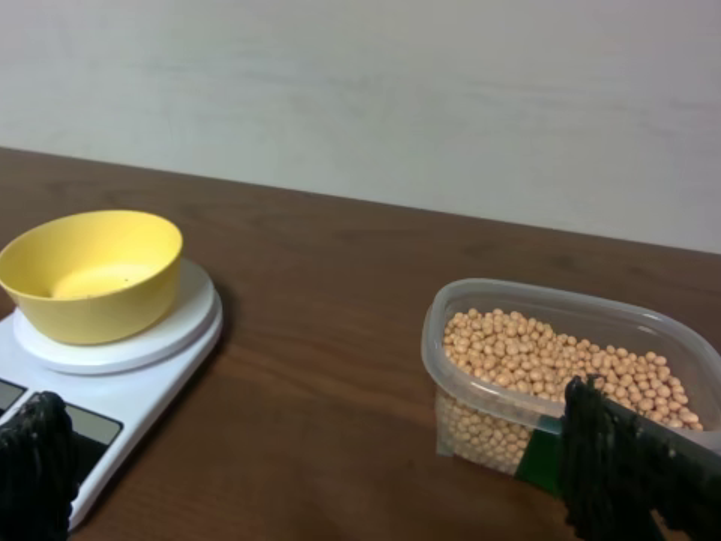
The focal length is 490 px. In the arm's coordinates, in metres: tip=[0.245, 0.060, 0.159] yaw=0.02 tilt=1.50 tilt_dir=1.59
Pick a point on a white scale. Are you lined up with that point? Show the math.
White scale: pixel (117, 380)
Where the gripper would land, going straight down: below the picture
Offset right in the picture ~ -0.119 m
Offset up in the picture ~ 0.167 m
Picture right, in the arm's axes = (cos(yaw), sin(yaw)) = (cos(0.02), sin(0.02)) = (1.000, 0.020)
Picture up, in the arm's axes = (-sin(yaw), cos(yaw)) = (-0.020, 1.000)
Move = offset right * picture right + offset up * picture up = -0.119 * (1.000, 0.020) + 0.167 * (-0.020, 1.000) = (-0.122, 0.165) m
Target = tip + move = (0.245, 0.060) + (-0.122, 0.165) = (0.123, 0.225) m
Length of the move = sqrt((-0.122)**2 + 0.165**2) = 0.205 m
Lined up (within 0.02 m)? 0.205 >= 0.02, so no
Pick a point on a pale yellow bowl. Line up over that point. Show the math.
Pale yellow bowl: pixel (87, 271)
Where the gripper would land, going straight down: below the picture
Offset right in the picture ~ -0.166 m
Offset up in the picture ~ 0.253 m
Picture right, in the arm's axes = (cos(yaw), sin(yaw)) = (cos(0.02), sin(0.02)) = (1.000, 0.020)
Picture up, in the arm's axes = (-sin(yaw), cos(yaw)) = (-0.020, 1.000)
Move = offset right * picture right + offset up * picture up = -0.166 * (1.000, 0.020) + 0.253 * (-0.020, 1.000) = (-0.171, 0.250) m
Target = tip + move = (0.245, 0.060) + (-0.171, 0.250) = (0.074, 0.310) m
Length of the move = sqrt((-0.171)**2 + 0.250**2) = 0.303 m
Lined up already (within 0.02 m)? 0.303 >= 0.02, so no
